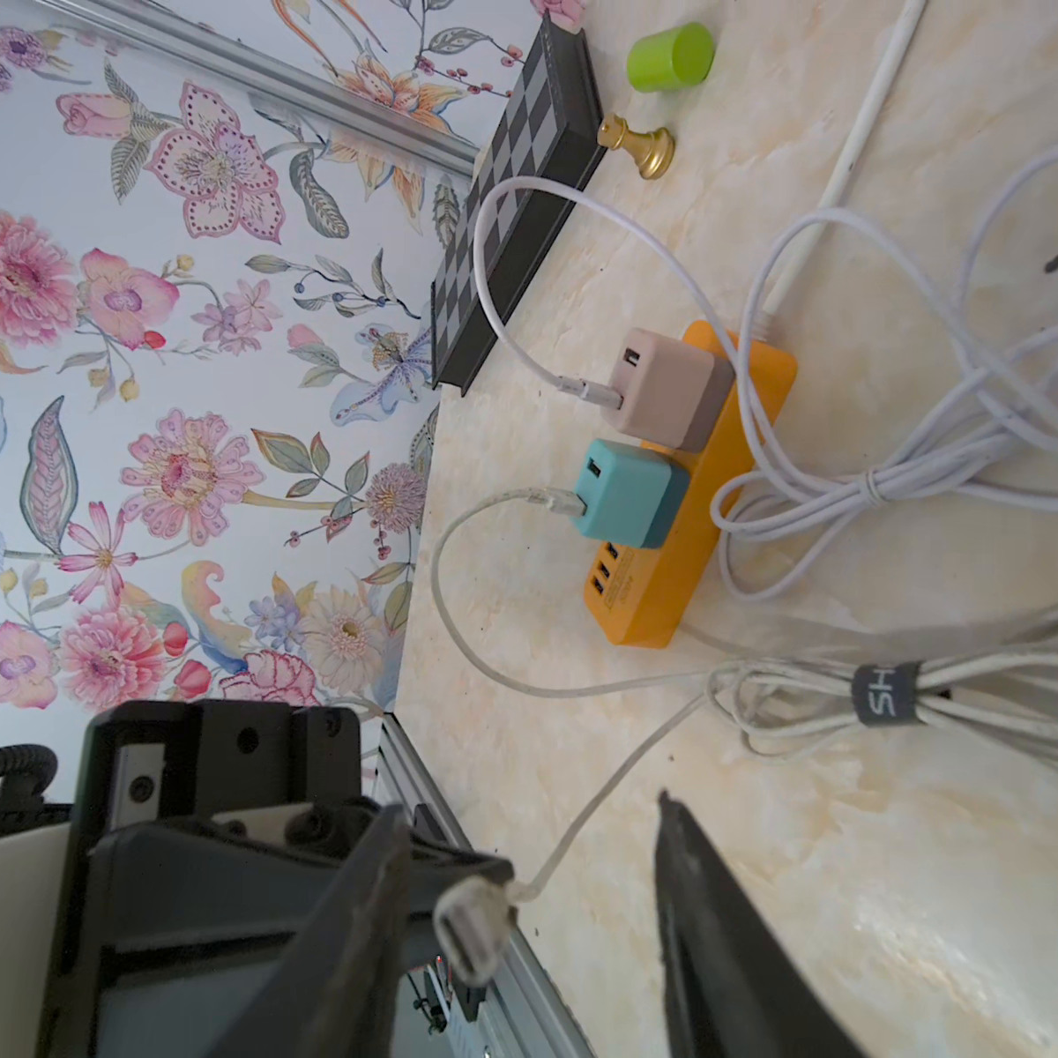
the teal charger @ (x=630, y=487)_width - 5 cm
